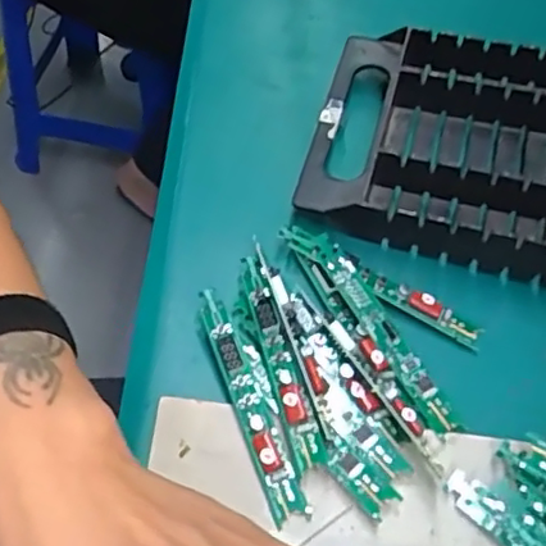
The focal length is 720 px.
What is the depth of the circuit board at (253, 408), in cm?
32.6
